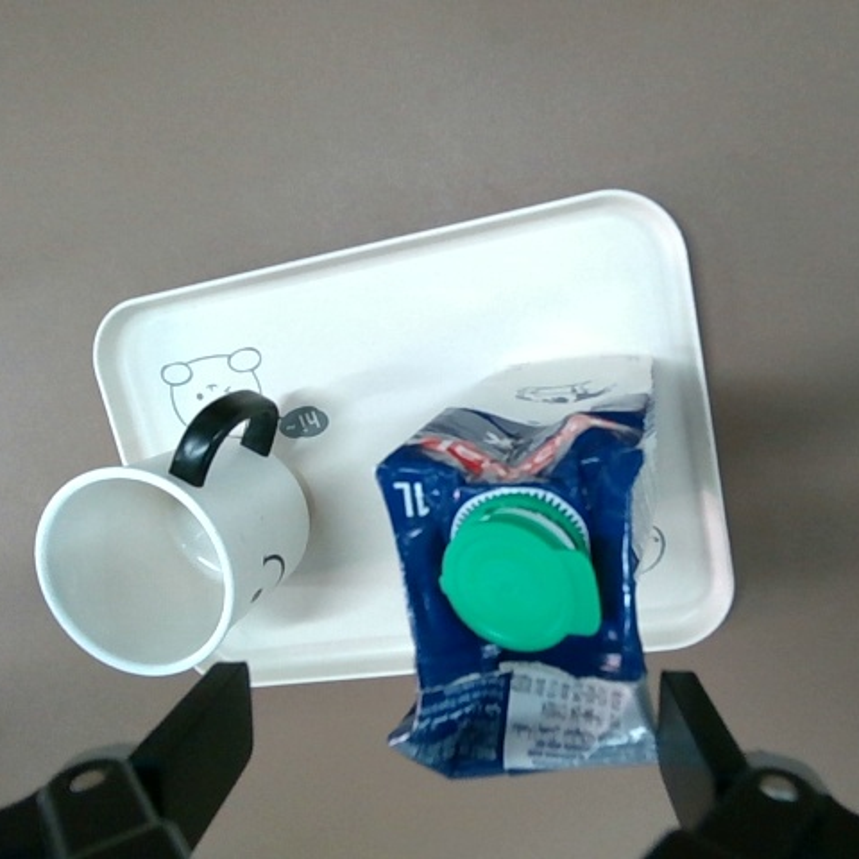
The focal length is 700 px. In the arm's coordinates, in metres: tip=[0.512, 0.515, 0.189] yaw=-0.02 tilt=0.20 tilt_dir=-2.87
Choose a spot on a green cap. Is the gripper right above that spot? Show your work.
Green cap: pixel (521, 575)
Spot straight below the gripper: (461, 684)
Offset right in the picture ≈ 0.016 m
Offset up in the picture ≈ 0.032 m
Picture right, in the arm's axes = (cos(yaw), sin(yaw)) = (cos(-0.02), sin(-0.02)) = (1.000, -0.020)
Picture up, in the arm's axes = (-sin(yaw), cos(yaw)) = (0.020, 1.000)
Move = offset right × picture right + offset up × picture up = 0.016 × (1.000, -0.020) + 0.032 × (0.020, 1.000) = (0.017, 0.032) m
New position = tip + move = (0.512, 0.515) + (0.017, 0.032) = (0.529, 0.547) m
Distance to move = √(0.017² + 0.032²) = 0.036 m
Lined up (within 0.02 m)? 0.036 ≥ 0.02, so no
